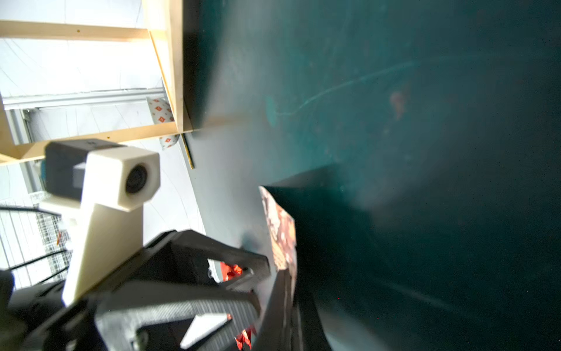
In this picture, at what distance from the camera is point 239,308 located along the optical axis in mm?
111

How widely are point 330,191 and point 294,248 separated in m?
0.03

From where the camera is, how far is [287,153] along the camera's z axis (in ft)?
0.32

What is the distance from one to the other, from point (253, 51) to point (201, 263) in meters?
0.15

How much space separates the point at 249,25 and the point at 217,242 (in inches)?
5.56

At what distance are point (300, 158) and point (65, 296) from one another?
146 millimetres

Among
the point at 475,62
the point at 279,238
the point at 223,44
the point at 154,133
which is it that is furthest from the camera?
the point at 154,133

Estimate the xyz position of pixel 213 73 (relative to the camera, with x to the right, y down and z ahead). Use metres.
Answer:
(-0.064, -0.079, 0.172)

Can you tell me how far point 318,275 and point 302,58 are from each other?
9.3 cm

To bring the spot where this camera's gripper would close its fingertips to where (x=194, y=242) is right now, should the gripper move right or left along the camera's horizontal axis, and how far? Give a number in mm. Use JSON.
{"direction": "left", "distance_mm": 74}

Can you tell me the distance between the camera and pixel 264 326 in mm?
65

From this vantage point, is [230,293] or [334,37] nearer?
[334,37]

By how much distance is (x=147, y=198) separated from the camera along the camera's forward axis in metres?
0.13

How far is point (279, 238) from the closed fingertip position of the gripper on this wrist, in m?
0.02

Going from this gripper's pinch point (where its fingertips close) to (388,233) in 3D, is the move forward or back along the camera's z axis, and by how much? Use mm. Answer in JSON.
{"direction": "back", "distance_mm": 35}

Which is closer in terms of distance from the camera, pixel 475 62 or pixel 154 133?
pixel 475 62

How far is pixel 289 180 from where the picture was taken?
0.10 m

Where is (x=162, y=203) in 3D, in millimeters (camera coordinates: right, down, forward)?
(-447, 111, 713)

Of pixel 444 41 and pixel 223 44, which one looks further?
pixel 223 44

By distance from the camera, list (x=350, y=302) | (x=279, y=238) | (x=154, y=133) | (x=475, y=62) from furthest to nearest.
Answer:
(x=154, y=133) > (x=279, y=238) > (x=350, y=302) > (x=475, y=62)

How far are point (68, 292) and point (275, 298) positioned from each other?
120mm

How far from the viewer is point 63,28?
28.6 centimetres

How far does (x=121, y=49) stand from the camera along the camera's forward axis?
547 millimetres

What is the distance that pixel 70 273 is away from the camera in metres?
0.11

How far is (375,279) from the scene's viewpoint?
6.8cm

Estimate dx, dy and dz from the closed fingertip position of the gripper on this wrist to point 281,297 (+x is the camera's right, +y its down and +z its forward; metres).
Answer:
(-0.002, -0.005, -0.019)

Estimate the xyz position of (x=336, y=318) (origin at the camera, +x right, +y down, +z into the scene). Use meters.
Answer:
(0.024, 0.066, 0.094)
